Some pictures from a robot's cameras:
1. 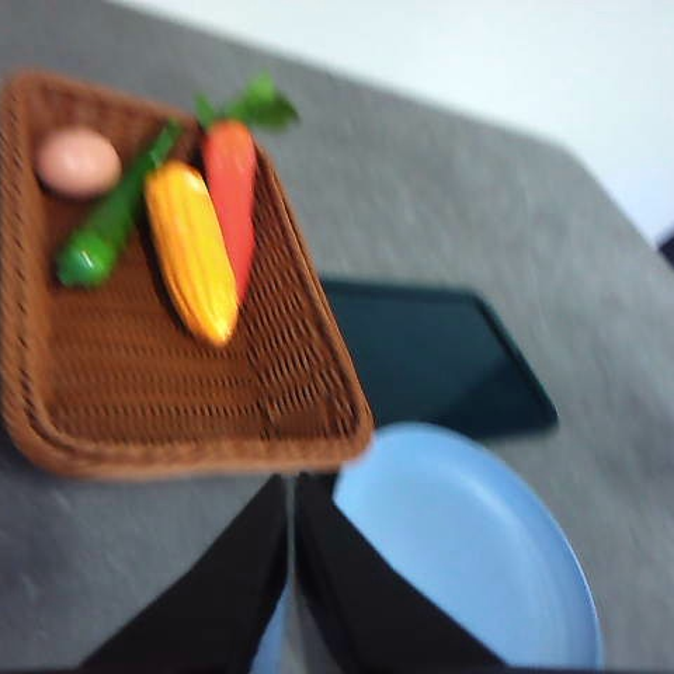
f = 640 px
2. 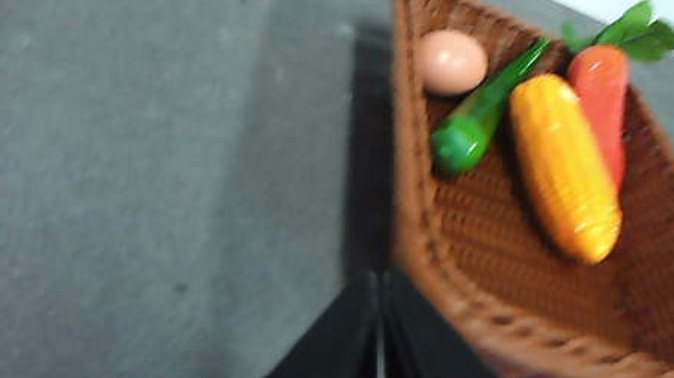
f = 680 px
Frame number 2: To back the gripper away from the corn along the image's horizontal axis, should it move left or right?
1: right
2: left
2
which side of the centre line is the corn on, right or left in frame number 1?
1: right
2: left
2
